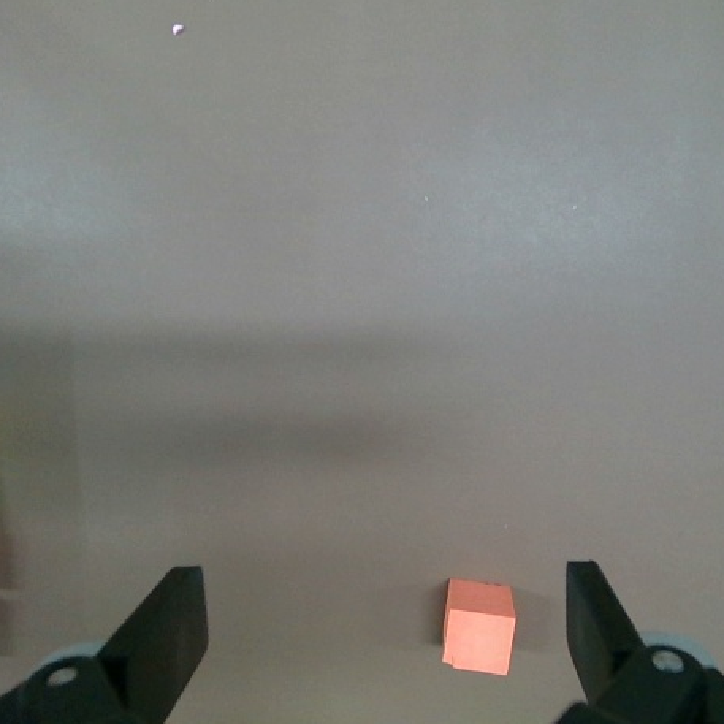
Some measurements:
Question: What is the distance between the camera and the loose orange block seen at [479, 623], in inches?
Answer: approximately 22.2 in

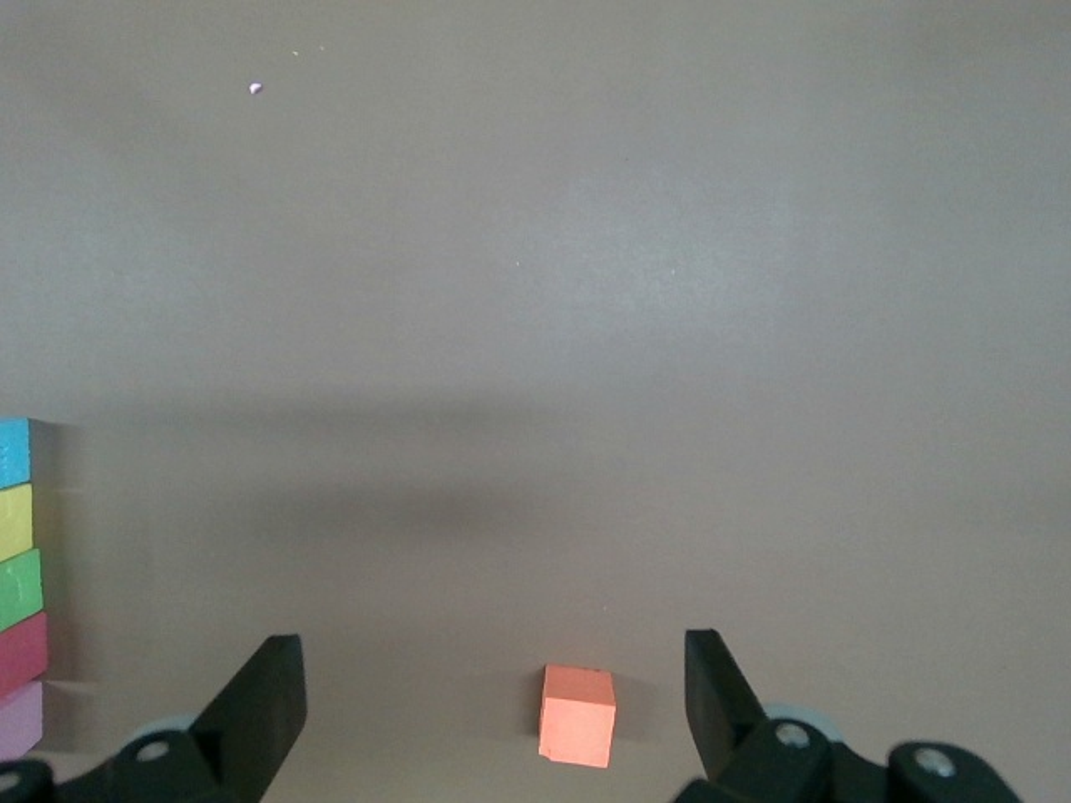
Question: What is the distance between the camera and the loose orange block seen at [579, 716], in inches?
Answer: approximately 22.1 in

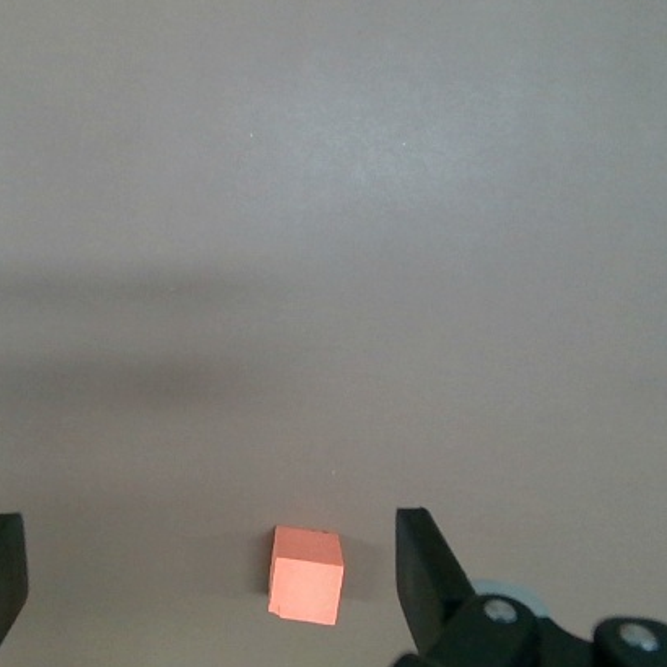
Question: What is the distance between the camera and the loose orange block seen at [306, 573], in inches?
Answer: approximately 22.2 in

